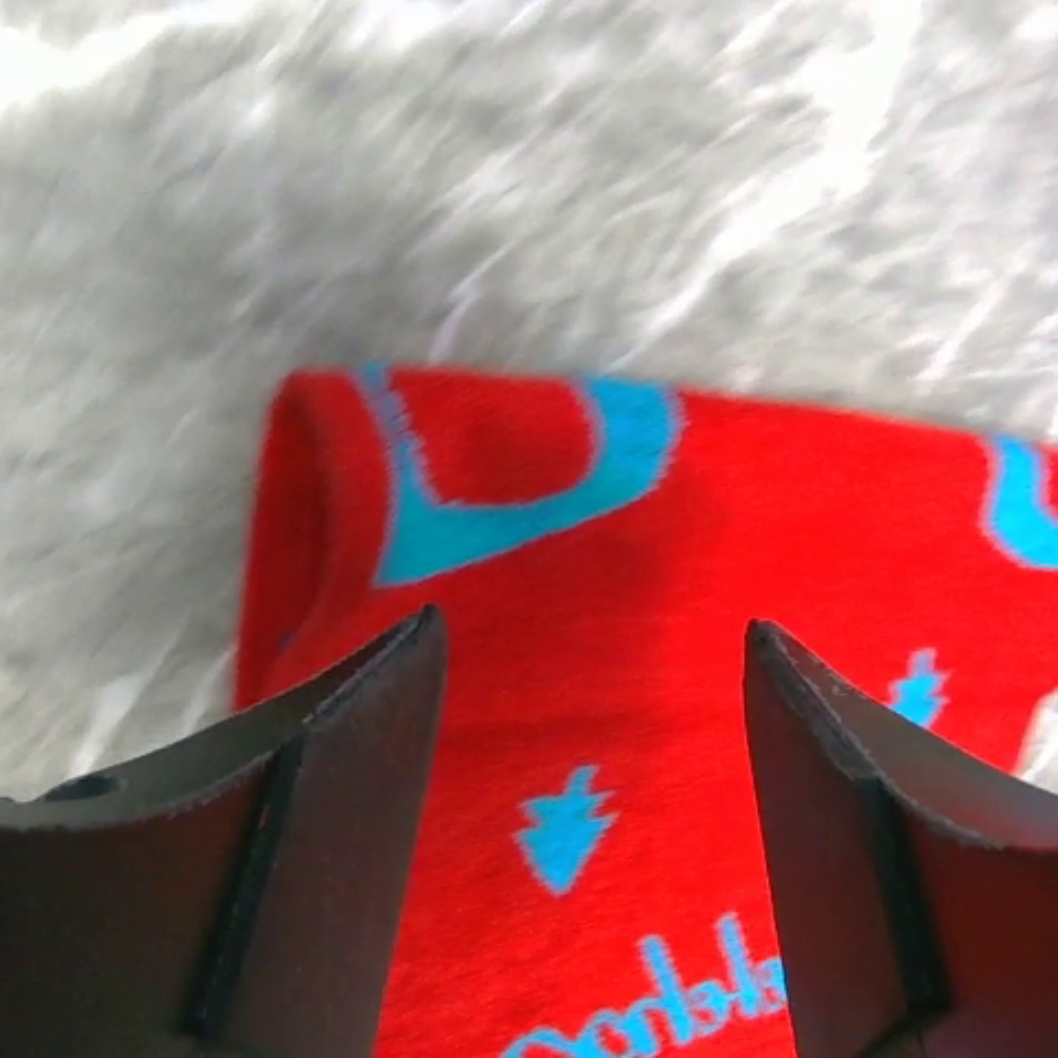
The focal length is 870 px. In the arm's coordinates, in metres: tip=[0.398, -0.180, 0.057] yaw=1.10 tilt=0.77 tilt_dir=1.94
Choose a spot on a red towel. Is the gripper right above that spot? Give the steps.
Red towel: at (597, 529)
Going straight down, the gripper lands at: (509, 574)
Error right in the picture: about 0.021 m
Error up in the picture: about 0.006 m
Picture right, in the arm's axes = (cos(yaw), sin(yaw)) = (cos(1.10), sin(1.10)) = (0.454, 0.891)
Picture up, in the arm's axes = (-sin(yaw), cos(yaw)) = (-0.891, 0.454)
Move = error right * picture right + error up * picture up = 0.021 * (0.454, 0.891) + 0.006 * (-0.891, 0.454) = (0.004, 0.021) m
Target = tip + move = (0.398, -0.180) + (0.004, 0.021) = (0.402, -0.159) m
Distance to move = sqrt(0.004^2 + 0.021^2) = 0.021 m
Lined up (within 0.02 m)? 0.021 >= 0.02, so no
